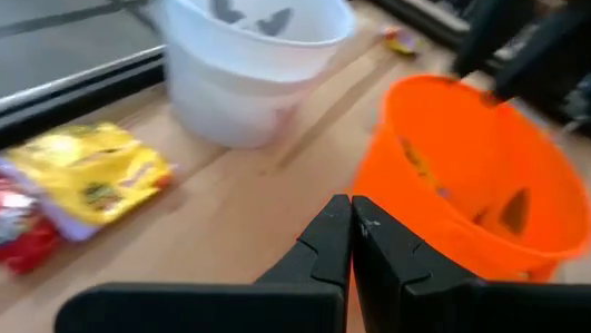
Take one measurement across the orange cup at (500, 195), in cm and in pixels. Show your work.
Real size: about 12.9 cm
Opposite edges: (382, 115), (585, 253)
Apparent size = sqrt((585 - 382)^2 + (253 - 115)^2) = 245 px
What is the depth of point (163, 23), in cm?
23.7
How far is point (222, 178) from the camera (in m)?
0.280
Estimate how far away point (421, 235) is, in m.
0.190
